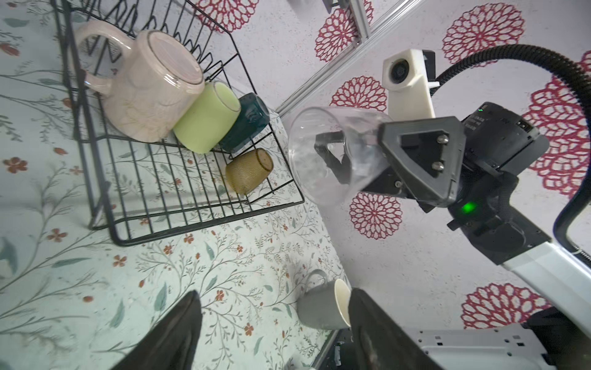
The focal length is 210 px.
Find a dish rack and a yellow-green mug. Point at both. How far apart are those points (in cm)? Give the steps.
Dish rack: pixel (158, 190), depth ≈ 32.2 cm
Yellow-green mug: pixel (202, 127), depth ≈ 34.3 cm
Offset in the image plane ≈ 11.3 cm
Depth offset = 34.3 − 32.2 = 2.1 cm
Distance = √(offset in the image plane² + depth offset²) = √(11.3² + 2.1²) = 11.5 cm
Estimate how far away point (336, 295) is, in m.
0.397
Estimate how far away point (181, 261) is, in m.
0.301
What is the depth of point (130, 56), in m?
0.236
